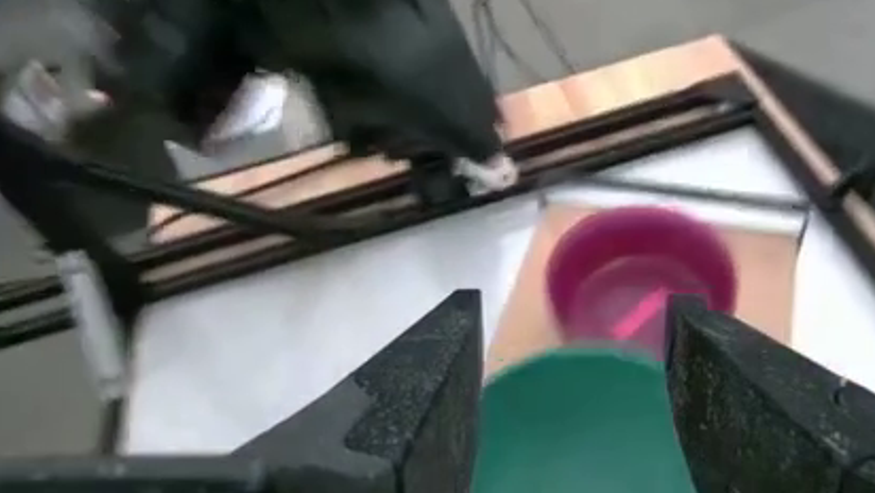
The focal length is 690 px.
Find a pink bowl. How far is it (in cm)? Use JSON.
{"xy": [638, 253], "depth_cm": 48.6}
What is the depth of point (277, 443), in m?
0.06
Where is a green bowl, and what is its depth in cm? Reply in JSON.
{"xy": [580, 451], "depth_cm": 35.9}
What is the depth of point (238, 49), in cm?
26.9
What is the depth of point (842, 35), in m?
2.52
